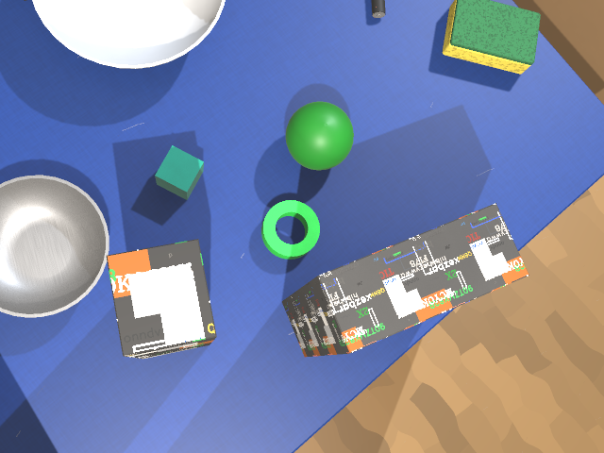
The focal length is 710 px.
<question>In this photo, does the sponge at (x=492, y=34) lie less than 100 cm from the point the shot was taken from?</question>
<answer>yes</answer>
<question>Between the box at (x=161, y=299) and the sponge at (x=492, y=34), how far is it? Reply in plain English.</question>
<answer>Measured point to point, the sponge at (x=492, y=34) and the box at (x=161, y=299) are 47 cm apart.</answer>
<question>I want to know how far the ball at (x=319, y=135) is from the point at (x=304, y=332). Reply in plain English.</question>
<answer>As the crow flies, the ball at (x=319, y=135) to the point at (x=304, y=332) is 18 cm.</answer>
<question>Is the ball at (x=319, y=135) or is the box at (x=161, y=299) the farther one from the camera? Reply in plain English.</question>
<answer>Of the pair the ball at (x=319, y=135) and the box at (x=161, y=299), the one farther out is the ball.</answer>
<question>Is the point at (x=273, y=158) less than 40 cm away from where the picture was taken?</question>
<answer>no</answer>
